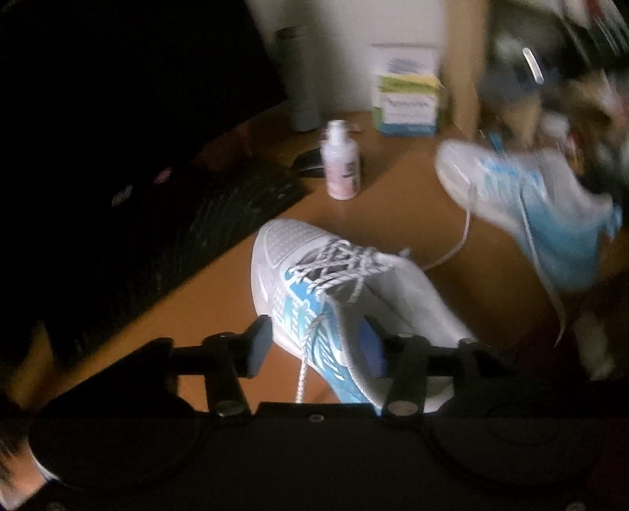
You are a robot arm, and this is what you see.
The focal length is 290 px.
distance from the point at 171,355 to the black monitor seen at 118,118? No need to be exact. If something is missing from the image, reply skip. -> 29 cm
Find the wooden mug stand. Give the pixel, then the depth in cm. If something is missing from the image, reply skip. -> skip
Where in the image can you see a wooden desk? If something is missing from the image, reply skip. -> 412,219
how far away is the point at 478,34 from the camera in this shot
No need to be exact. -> 32 cm
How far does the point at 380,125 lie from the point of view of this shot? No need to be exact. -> 48 cm
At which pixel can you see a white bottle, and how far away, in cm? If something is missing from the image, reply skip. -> 340,165, 35 cm
